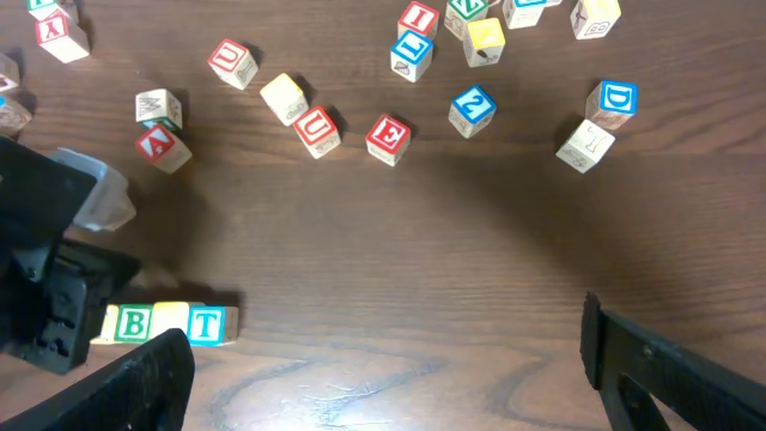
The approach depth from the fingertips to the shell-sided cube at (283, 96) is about 29.8 centimetres.
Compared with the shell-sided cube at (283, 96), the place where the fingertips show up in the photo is lower.
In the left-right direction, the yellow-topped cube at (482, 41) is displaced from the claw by 9.5 centimetres to the right.
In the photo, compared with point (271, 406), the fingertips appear higher.
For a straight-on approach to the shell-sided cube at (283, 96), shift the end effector 9.1 centimetres to the left and 2.1 centimetres up.
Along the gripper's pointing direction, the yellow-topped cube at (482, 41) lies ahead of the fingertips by 32.6 centimetres.
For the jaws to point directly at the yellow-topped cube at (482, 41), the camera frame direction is up.
